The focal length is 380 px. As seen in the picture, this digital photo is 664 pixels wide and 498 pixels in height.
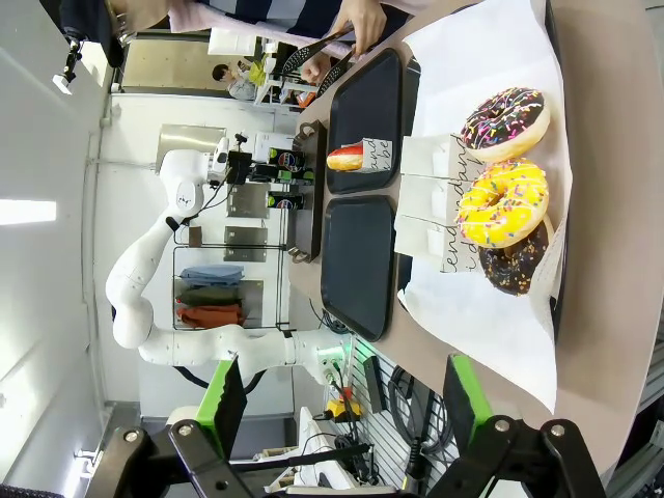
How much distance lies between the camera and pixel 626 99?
21.7 cm

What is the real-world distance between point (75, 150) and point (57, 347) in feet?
6.503

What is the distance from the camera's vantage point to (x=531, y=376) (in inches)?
12.16

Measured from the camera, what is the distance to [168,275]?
4399 millimetres

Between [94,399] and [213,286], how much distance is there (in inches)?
83.50

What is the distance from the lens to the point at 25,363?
233.3cm

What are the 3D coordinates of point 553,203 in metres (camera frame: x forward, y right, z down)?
(0.285, 0.197, -0.049)

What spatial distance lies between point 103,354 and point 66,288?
1.274 m

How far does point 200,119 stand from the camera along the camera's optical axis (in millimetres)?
4276

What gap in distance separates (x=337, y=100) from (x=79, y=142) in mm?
3687

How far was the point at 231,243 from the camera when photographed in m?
4.728

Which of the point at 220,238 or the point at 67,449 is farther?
the point at 220,238

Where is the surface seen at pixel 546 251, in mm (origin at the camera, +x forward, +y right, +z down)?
(264, 173, -7)

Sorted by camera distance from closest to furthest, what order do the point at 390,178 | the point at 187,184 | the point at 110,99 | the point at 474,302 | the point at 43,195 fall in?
1. the point at 474,302
2. the point at 390,178
3. the point at 187,184
4. the point at 43,195
5. the point at 110,99

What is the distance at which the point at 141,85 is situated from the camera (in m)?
3.956

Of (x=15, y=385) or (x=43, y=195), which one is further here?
(x=43, y=195)

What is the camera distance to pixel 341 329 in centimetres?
115.8

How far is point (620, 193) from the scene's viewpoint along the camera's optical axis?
0.775 ft

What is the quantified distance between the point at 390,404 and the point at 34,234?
319.6 centimetres

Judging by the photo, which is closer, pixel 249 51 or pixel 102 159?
pixel 249 51

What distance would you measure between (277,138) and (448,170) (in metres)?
4.538

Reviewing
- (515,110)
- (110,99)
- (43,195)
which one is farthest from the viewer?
(110,99)

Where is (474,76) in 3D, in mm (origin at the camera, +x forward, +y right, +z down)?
(381, 172, -214)
